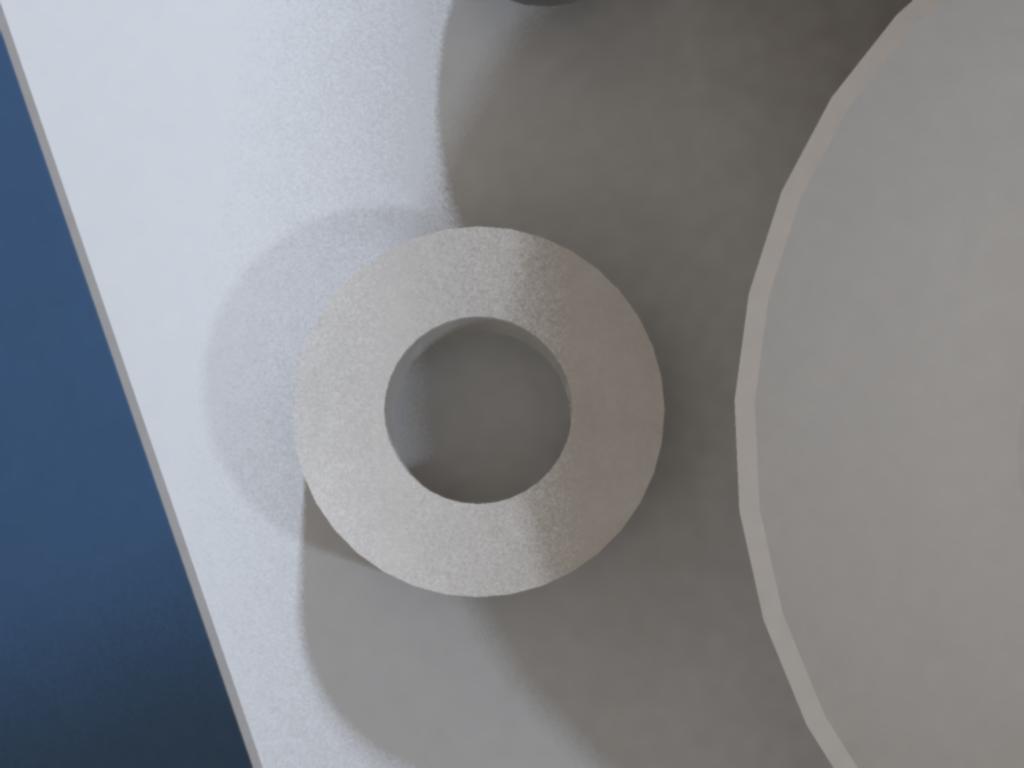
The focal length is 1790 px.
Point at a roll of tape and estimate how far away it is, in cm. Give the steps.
Position in the image: (435, 310)
Edge pixels: (347, 542), (608, 281)
Size in the image = √((608 − 347)² + (542 − 281)²) = 369 px
Actual size ≈ 6.3 cm
Depth = focal length × actual size / size in the image = 1790 × 6.3 / 369 = 30.6 cm
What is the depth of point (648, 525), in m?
0.319
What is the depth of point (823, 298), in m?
0.290
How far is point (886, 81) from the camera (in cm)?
27.7
